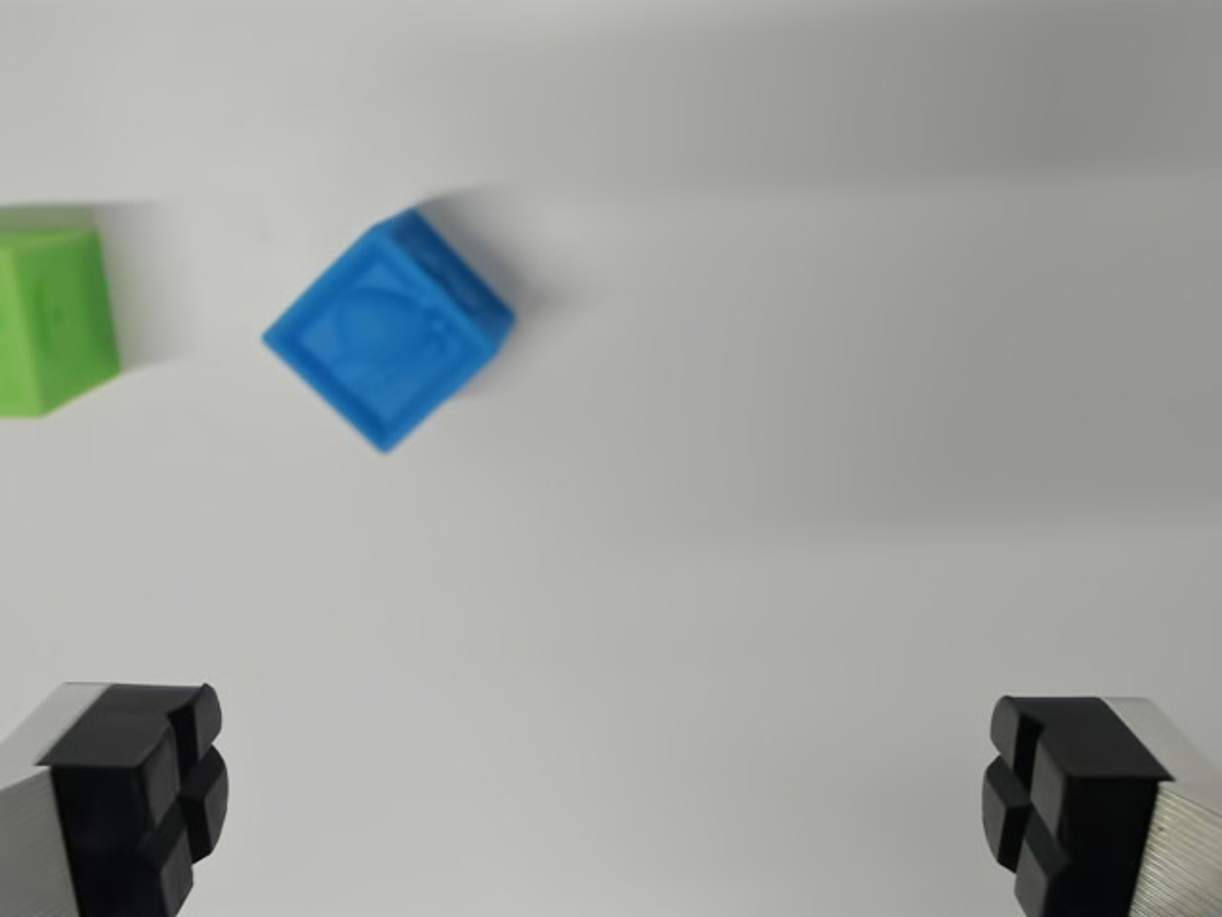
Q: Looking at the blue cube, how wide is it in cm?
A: 6.9 cm
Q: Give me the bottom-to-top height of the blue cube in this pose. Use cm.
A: 5.1 cm
